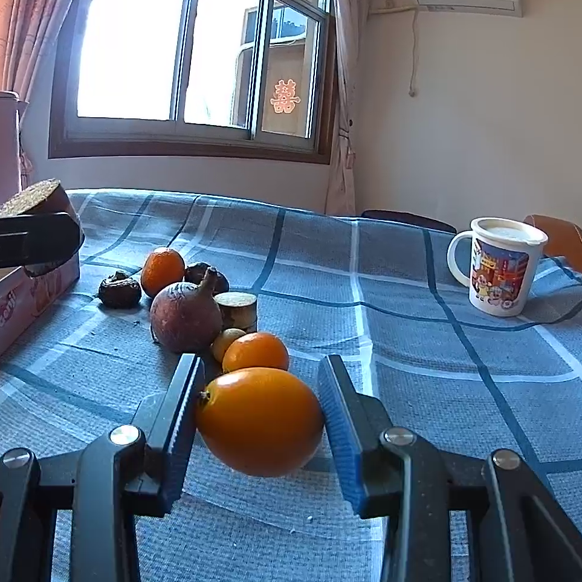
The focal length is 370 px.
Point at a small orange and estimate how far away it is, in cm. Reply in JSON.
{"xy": [258, 349], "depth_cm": 21.3}
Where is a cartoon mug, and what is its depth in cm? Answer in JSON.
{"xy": [507, 248], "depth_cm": 33.0}
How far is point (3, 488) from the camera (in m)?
0.052
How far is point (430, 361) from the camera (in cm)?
26.1
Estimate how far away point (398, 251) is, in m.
0.465
